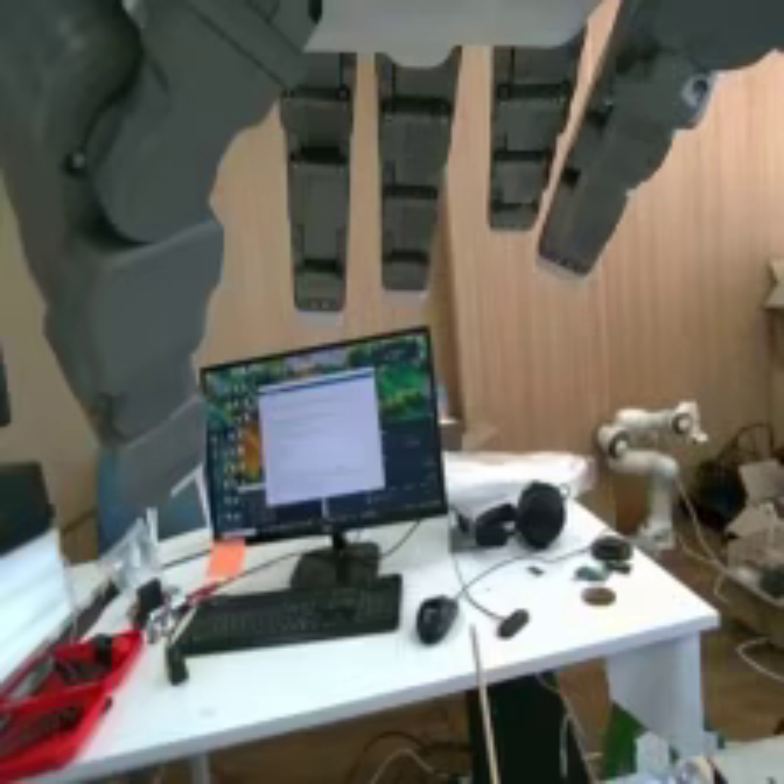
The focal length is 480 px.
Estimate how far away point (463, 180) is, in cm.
260.0
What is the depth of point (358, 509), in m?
1.081
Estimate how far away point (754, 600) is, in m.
1.957
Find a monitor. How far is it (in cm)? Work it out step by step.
Pixel: (327, 439)
Edge pixels: (206, 483), (438, 444)
Apparent size = sqrt((438 - 206)**2 + (483 - 444)**2) = 235 px
Actual size ~ 54.0 cm
Depth = focal length * actual size / apparent size = 480 * 54.0 / 235 = 110.3 cm
